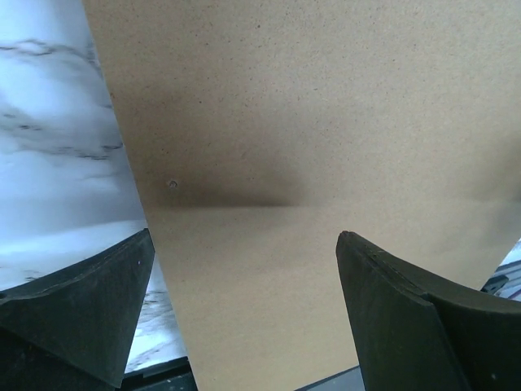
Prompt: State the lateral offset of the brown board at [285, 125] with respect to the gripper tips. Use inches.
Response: Best guess: 0.6 inches to the right.

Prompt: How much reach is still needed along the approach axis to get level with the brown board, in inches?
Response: It's 1.1 inches.

